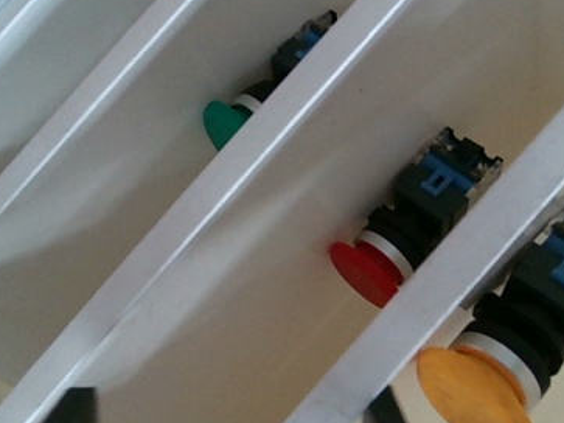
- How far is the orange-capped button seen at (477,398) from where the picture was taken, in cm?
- 18.2 cm.
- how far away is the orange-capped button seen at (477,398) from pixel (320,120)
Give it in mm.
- 95 mm.
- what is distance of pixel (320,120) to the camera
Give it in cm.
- 17.2 cm.
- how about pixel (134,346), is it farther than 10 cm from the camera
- Yes.
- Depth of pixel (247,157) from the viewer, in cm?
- 16.5 cm.
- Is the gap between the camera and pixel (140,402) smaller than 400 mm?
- Yes.
